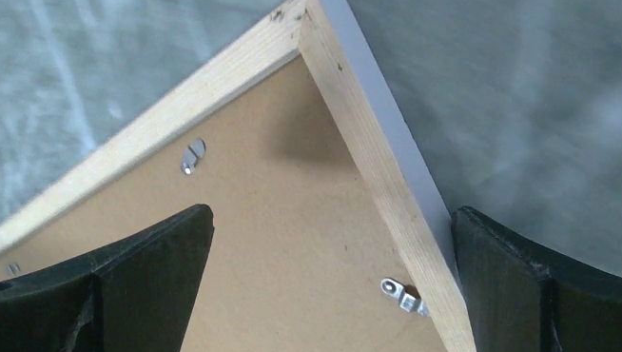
How far is point <356, 313> away from point <534, 204> in mm? Digits only.
86
please estimate depth for point <534, 204>
Use mm. Digits only.
135
Which object, point <580, 175> or point <334, 192>, has more distance to the camera?
point <334, 192>
